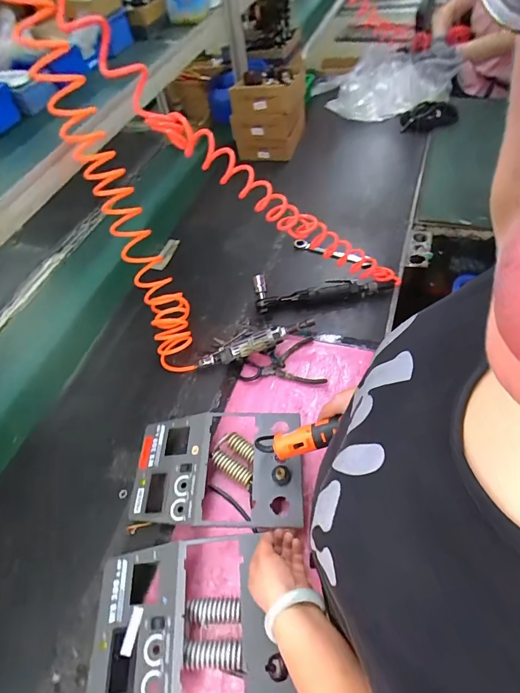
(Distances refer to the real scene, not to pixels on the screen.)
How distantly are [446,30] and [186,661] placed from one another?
1.85 meters

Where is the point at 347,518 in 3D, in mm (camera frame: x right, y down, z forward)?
(56, 110, 246)

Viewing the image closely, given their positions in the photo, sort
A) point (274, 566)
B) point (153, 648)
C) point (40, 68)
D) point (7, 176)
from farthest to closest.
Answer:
point (7, 176) → point (40, 68) → point (153, 648) → point (274, 566)

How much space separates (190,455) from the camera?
69.5 centimetres

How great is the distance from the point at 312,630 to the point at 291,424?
1.176 feet

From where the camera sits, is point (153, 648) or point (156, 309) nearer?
point (153, 648)

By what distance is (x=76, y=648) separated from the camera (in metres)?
0.61

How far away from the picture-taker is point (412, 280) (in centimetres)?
136.1

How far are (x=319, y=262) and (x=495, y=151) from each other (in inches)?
25.26

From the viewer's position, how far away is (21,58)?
763 mm

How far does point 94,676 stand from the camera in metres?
0.54

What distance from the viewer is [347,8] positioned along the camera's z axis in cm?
173.1

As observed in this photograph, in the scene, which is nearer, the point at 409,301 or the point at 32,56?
the point at 32,56

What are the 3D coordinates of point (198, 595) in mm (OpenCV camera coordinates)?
(-100, 405, 627)

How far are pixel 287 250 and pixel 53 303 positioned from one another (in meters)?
0.68

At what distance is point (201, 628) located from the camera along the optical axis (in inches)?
23.34

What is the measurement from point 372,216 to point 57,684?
1216 millimetres

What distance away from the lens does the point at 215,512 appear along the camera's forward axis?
2.238ft

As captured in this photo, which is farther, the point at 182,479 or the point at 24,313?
the point at 24,313

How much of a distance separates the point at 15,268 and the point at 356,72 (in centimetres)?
128.3

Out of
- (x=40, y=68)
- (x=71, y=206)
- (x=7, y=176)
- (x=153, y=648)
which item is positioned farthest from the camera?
(x=71, y=206)

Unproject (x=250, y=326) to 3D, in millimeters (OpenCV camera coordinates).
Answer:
(-22, -49, 945)

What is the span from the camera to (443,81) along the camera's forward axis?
47.38 inches
